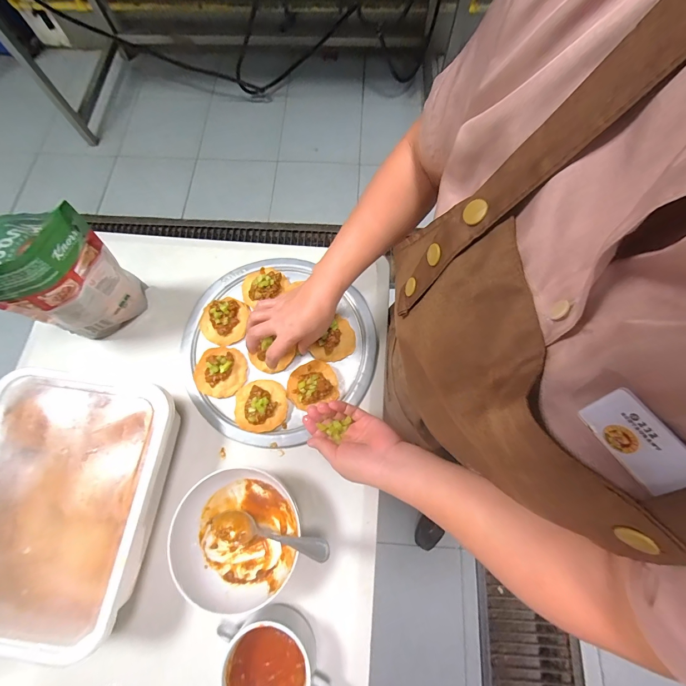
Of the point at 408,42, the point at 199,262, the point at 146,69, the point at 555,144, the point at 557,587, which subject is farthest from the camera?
the point at 408,42

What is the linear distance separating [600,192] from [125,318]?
619 mm

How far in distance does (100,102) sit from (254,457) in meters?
2.293

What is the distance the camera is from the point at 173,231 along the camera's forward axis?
5.359 ft

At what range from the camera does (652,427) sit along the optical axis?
135mm

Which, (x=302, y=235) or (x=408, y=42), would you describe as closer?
(x=302, y=235)

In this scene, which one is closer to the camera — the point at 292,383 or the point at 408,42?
the point at 292,383

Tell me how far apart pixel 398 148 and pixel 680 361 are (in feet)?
1.124

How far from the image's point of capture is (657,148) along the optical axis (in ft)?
0.451

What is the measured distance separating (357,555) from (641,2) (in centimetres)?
54.3

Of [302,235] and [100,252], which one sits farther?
[302,235]

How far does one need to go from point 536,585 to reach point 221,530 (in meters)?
0.373

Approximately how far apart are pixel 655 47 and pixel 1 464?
691mm

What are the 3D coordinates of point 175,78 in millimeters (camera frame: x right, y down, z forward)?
(-989, -1565, 1938)

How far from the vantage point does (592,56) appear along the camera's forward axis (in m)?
0.148

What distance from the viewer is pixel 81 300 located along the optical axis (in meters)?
0.461

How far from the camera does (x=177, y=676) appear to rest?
16.67 inches

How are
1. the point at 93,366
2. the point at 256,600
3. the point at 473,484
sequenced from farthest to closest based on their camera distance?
1. the point at 93,366
2. the point at 256,600
3. the point at 473,484

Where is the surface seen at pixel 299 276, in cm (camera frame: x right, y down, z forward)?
(-7.7, -11.8, 57.9)

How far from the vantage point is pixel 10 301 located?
41.4cm

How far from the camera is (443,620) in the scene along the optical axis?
1.084m

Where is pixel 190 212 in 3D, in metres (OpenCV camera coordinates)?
(-0.787, -0.676, 1.689)

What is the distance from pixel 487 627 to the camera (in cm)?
108.4
